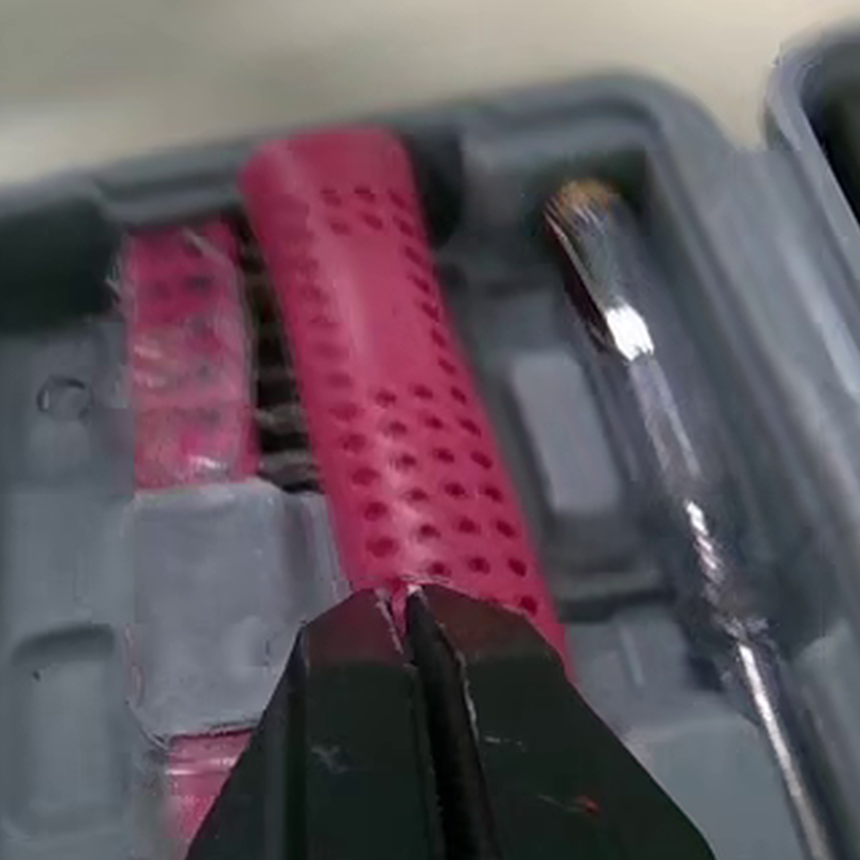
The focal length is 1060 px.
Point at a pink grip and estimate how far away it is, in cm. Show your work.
Location: (409, 468)
Endpoints: (311, 432), (472, 379)
Size in pixels = √((472 − 311)² + (432 − 379)²) = 169 px
Actual size ≈ 2.1 cm
Distance from the camera = focal length × actual size / size in pixels = 1060 × 2.1 / 169 = 13.2 cm
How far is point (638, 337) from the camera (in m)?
0.138
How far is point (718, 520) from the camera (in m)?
0.124
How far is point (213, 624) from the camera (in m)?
0.120
